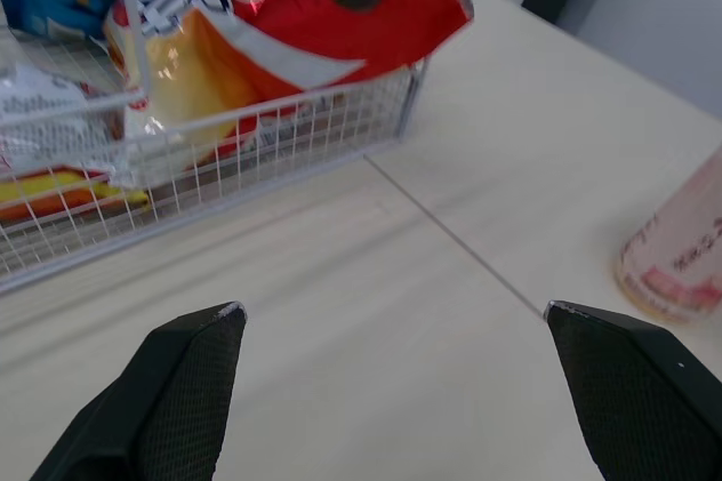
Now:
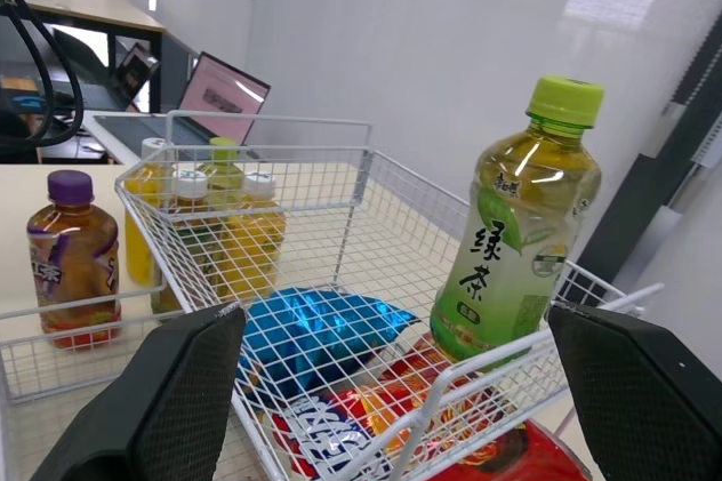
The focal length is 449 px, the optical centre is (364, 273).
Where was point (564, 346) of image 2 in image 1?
on the gripper
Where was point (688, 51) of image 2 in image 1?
out of view
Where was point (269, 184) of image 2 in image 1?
out of view
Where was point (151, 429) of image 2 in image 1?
on the gripper
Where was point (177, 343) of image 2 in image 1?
on the gripper
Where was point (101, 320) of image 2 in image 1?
out of view
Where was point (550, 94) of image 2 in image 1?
out of view
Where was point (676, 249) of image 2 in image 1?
out of view
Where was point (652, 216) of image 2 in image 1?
out of view
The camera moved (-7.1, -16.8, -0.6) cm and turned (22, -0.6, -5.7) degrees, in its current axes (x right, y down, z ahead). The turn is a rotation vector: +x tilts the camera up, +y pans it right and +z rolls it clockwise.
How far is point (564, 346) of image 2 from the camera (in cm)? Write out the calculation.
Match in image 1: it moves with the camera, so can't triangulate
Depth by eye ≈ 9.8 cm
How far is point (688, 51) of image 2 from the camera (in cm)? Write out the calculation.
Match in image 1: out of view, so can't triangulate
Depth by eye ≈ 61.8 cm
